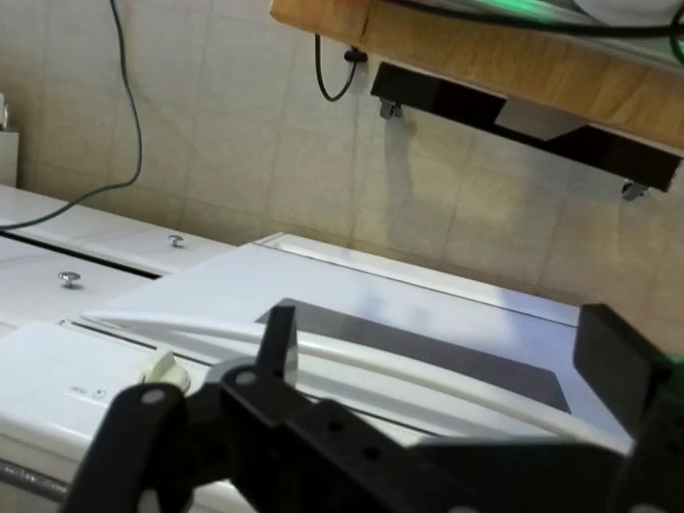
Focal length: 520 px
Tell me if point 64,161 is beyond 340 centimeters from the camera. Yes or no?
no

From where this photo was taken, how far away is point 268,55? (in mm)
roughly 1267 millimeters

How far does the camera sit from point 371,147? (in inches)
roughly 49.3 inches

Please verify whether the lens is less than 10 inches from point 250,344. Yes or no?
no

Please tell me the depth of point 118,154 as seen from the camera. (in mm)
roughly 1408 millimeters

